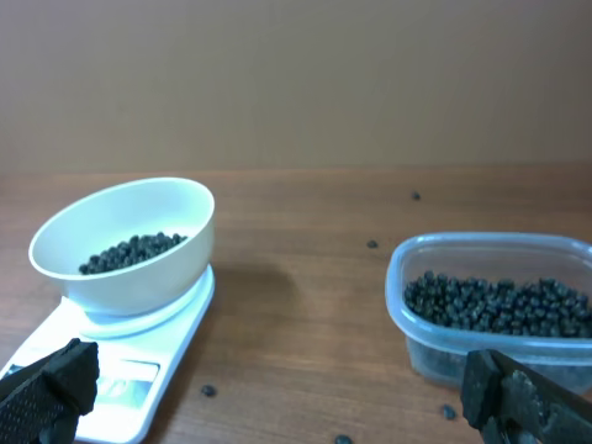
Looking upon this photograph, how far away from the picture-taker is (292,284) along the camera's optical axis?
1.384 ft

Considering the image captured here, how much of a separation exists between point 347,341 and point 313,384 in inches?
2.01

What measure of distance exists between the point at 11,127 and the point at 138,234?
49.6cm

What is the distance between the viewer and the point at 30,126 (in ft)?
2.35

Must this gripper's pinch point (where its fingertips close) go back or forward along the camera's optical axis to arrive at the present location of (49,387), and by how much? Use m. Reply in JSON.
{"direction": "back", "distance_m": 0.018}

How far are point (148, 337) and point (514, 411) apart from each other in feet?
1.06

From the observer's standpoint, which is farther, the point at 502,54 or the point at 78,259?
the point at 502,54

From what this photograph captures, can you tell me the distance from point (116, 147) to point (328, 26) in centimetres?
42.5

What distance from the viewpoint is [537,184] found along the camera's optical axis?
0.54m

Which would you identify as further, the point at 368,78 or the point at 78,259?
the point at 368,78

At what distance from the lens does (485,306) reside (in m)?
0.33

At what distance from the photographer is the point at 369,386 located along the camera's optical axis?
0.31 meters

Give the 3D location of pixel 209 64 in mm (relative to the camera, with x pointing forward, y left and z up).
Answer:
(594, 130, 236)

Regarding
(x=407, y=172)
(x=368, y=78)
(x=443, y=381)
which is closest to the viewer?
(x=443, y=381)

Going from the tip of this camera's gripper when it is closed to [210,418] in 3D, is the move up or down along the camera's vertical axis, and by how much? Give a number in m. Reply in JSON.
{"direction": "down", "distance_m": 0.116}

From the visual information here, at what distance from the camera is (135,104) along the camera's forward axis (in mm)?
653

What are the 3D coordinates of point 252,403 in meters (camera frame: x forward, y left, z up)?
(0.310, 0.034, -0.142)

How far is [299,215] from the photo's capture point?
536 millimetres

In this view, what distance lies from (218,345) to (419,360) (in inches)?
6.82

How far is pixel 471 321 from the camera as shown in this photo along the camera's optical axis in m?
0.32

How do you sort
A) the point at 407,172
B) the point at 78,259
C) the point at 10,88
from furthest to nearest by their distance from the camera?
the point at 10,88
the point at 407,172
the point at 78,259

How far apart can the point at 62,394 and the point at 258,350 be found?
0.926 ft

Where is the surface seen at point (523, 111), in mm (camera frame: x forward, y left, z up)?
(547, -307, 149)

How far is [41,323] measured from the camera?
409 mm

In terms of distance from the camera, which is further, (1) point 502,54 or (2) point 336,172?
(2) point 336,172

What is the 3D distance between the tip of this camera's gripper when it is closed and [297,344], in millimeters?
269

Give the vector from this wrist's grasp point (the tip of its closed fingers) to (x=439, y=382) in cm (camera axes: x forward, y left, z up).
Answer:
(21.0, -11.2, -8.7)
